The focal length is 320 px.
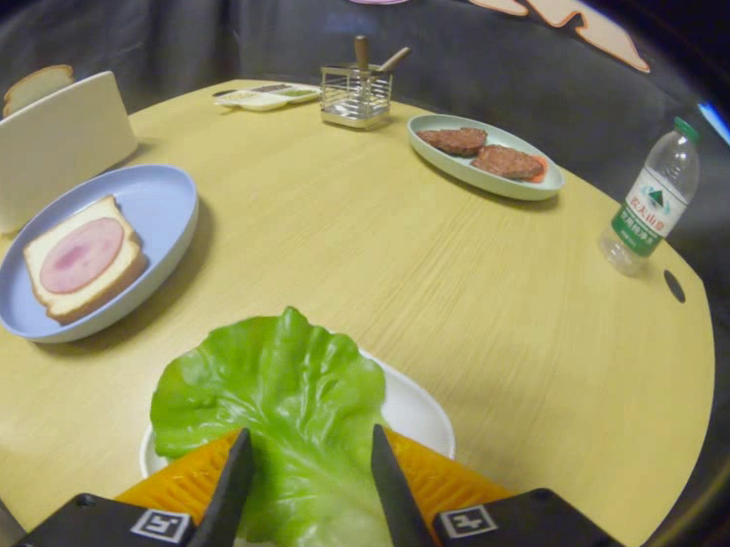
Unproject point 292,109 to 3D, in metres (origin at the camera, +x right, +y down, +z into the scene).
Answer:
(-0.104, -0.312, 0.454)

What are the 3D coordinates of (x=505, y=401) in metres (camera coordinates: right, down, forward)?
(0.089, 0.085, 0.170)

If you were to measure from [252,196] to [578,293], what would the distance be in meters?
0.311

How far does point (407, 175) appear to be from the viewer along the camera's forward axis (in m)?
0.328

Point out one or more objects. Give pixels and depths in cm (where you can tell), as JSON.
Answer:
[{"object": "toaster", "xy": [44, 146]}, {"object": "lettuce leaf", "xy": [271, 402], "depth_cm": 13.4}, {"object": "blue plate", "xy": [162, 205], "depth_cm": 24.1}, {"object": "white tray", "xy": [418, 410], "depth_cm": 15.0}]

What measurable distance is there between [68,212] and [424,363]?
0.362 m

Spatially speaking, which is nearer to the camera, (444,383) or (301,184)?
(444,383)

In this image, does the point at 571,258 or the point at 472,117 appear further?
the point at 472,117

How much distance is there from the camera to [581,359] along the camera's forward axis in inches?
7.68

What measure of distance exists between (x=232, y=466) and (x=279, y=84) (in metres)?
0.696

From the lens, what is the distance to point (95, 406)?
132mm

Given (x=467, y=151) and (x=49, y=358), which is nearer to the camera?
(x=49, y=358)

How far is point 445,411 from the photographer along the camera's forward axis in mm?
163

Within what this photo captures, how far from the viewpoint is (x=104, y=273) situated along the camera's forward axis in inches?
6.65

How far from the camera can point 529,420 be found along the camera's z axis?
161mm

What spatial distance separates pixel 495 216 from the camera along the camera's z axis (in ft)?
0.975

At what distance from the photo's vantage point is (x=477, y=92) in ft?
1.756

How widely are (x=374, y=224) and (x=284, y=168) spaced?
0.133 meters
